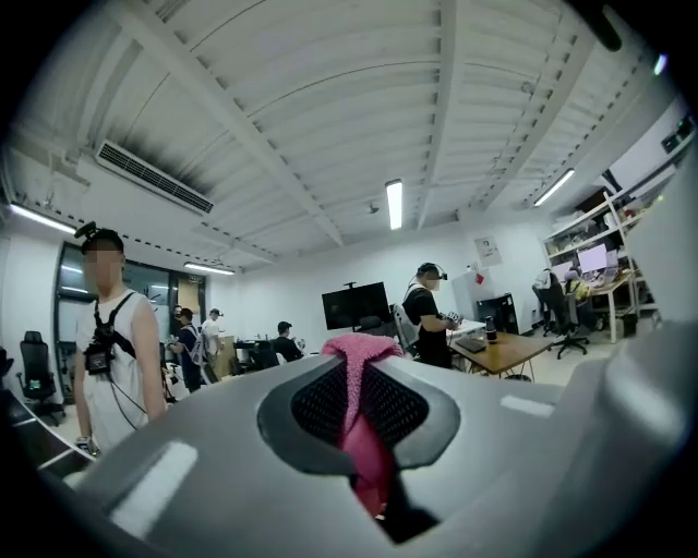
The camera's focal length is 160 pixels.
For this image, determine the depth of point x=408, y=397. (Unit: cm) roughly 5.7cm
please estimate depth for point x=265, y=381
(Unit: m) roughly 0.061m
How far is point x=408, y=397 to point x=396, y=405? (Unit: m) roughly 0.013m
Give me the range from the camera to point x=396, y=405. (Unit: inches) roughly 2.5in
